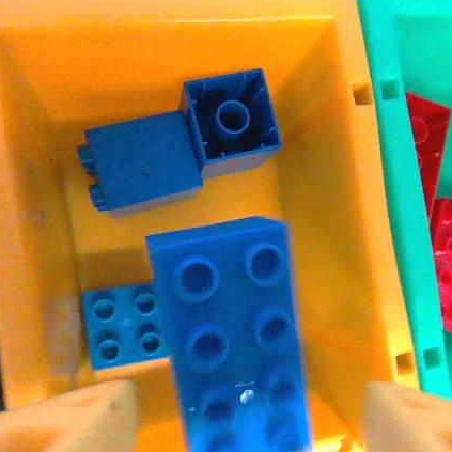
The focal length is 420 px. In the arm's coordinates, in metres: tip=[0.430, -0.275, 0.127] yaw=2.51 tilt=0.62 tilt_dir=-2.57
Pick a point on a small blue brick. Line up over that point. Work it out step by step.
Small blue brick: pixel (223, 277)
Spot straight below the gripper: (241, 368)
Offset right in the picture ~ -0.005 m
Offset up in the picture ~ 0.022 m
Picture right, in the arm's axes = (cos(yaw), sin(yaw)) = (cos(2.51), sin(2.51)) = (-0.807, 0.590)
Picture up, in the arm's axes = (-sin(yaw), cos(yaw)) = (-0.590, -0.807)
Move = offset right * picture right + offset up * picture up = -0.005 * (-0.807, 0.590) + 0.022 * (-0.590, -0.807) = (-0.009, -0.021) m
Target = tip + move = (0.430, -0.275) + (-0.009, -0.021) = (0.421, -0.296) m
Distance to move = sqrt((-0.009)**2 + (-0.021)**2) = 0.023 m
Lined up before moving (within 0.02 m)? 0.023 >= 0.02, so no
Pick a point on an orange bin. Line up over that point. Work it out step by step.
Orange bin: pixel (52, 65)
Spot straight below the gripper: (241, 368)
Offset right in the picture ~ -0.054 m
Offset up in the picture ~ 0.088 m
Picture right, in the arm's axes = (cos(yaw), sin(yaw)) = (cos(2.51), sin(2.51)) = (-0.807, 0.590)
Picture up, in the arm's axes = (-sin(yaw), cos(yaw)) = (-0.590, -0.807)
Move = offset right * picture right + offset up * picture up = -0.054 * (-0.807, 0.590) + 0.088 * (-0.590, -0.807) = (-0.008, -0.103) m
Target = tip + move = (0.430, -0.275) + (-0.008, -0.103) = (0.422, -0.378) m
Distance to move = sqrt((-0.008)**2 + (-0.103)**2) = 0.103 m
Lined up before moving (within 0.02 m)? 0.103 >= 0.02, so no
